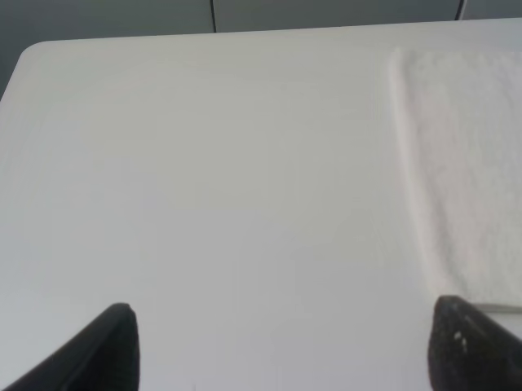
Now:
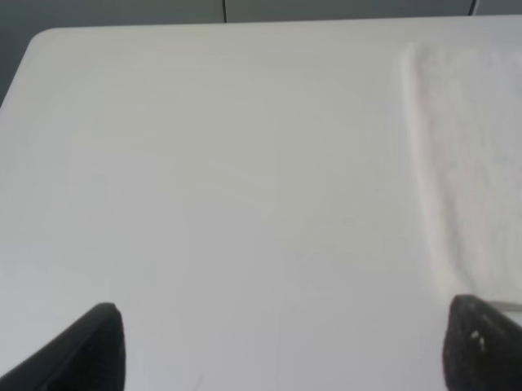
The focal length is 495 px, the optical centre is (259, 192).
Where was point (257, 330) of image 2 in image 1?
[249, 337]
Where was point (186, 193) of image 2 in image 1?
[177, 202]
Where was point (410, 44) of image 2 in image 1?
[398, 50]
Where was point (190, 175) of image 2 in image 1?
[181, 184]
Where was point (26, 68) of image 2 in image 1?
[17, 81]
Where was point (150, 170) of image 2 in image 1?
[141, 180]
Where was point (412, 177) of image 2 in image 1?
[402, 181]
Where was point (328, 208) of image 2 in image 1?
[319, 214]
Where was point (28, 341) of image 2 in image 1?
[19, 354]
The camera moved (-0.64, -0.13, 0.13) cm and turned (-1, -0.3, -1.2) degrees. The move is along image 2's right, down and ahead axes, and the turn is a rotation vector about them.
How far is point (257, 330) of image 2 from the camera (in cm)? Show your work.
Same point in image 1: (249, 337)
Lens distortion: small
Without the rotation = (249, 337) rotated by (1, 0.3, 1.2) degrees = (249, 327)
Disparity in x = 249 - 257 = -8 px, too small to triangulate
Depth ~ 38.3 cm
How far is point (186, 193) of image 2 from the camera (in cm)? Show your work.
Same point in image 1: (177, 202)
Lens distortion: small
Without the rotation = (177, 202) rotated by (1, 0.3, 1.2) degrees = (180, 192)
Disparity in x = 180 - 186 = -6 px, too small to triangulate
Depth ~ 46.9 cm
